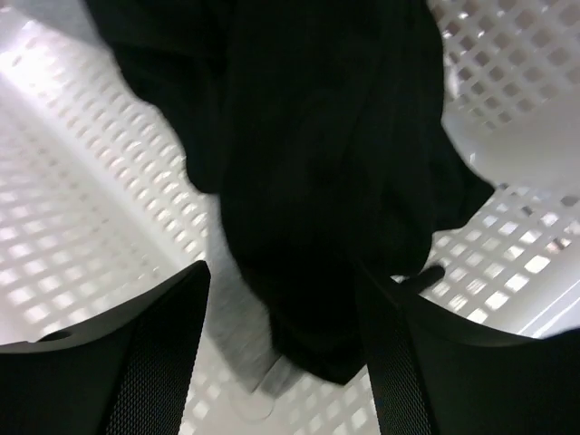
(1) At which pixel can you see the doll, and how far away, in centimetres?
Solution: can't see any doll
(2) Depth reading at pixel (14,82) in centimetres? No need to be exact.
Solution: about 22 cm
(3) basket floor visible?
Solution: yes
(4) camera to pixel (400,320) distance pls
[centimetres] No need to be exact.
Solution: about 9 cm
